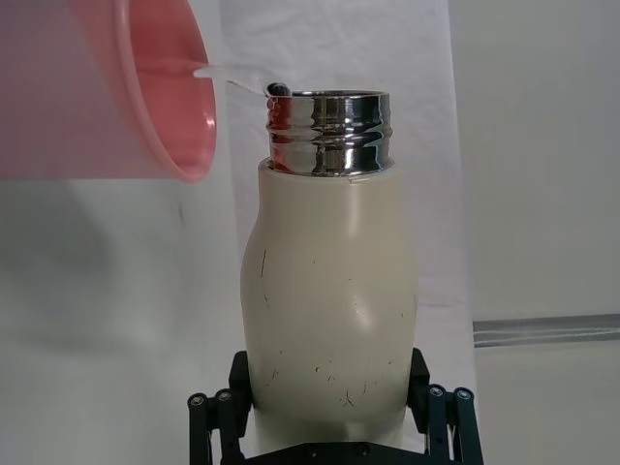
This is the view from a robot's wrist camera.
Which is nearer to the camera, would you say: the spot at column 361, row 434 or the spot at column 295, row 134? The spot at column 295, row 134
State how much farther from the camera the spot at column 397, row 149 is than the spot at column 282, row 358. Approx. 15.4 inches
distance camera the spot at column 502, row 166 Approx. 29.4 inches
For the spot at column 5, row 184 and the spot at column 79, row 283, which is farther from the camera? The spot at column 79, row 283
